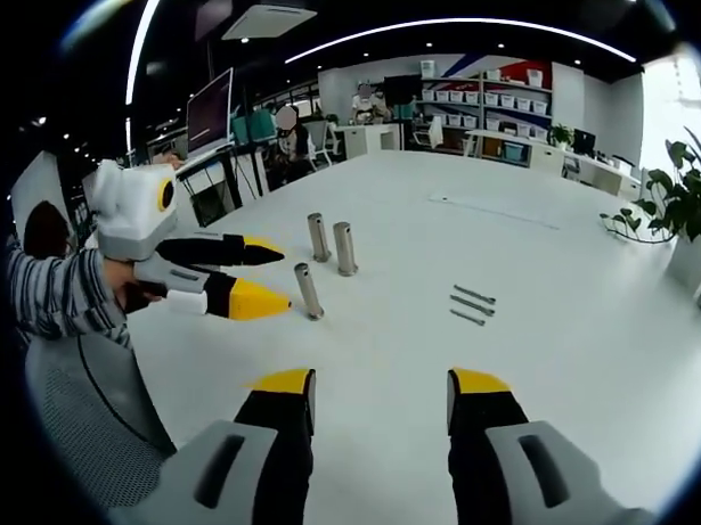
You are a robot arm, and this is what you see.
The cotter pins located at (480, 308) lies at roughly 22.4 cm from the camera.
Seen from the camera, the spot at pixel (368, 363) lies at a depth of 19.3 cm.
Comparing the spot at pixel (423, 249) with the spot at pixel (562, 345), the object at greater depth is the spot at pixel (423, 249).
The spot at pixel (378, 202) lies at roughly 49.4 cm from the camera.
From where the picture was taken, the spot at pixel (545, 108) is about 277.0 cm away.
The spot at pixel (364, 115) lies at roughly 414.9 cm from the camera.
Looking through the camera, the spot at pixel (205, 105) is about 56.0 cm away.
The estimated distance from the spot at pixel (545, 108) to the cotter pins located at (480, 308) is 537.6 cm.
